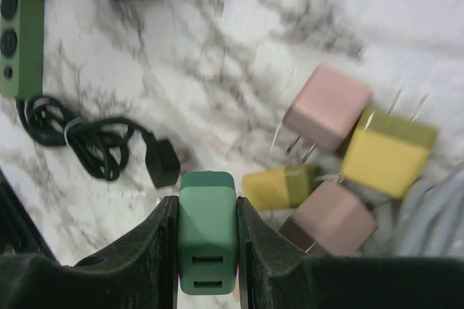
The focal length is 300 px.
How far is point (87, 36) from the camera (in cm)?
33.3
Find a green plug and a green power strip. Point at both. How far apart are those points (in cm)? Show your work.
Green plug: at (207, 239), depth ≈ 11.5 cm
Green power strip: at (21, 44), depth ≈ 35.4 cm
Offset across the image ≈ 29.3 cm
Depth offset = 35.4 − 11.5 = 23.9 cm
Distance = √(offset across the image² + depth offset²) = √(29.3² + 23.9²) = 37.8 cm
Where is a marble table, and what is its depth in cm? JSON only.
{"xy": [154, 61], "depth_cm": 28.7}
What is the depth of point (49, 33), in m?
0.369
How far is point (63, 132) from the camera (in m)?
0.338
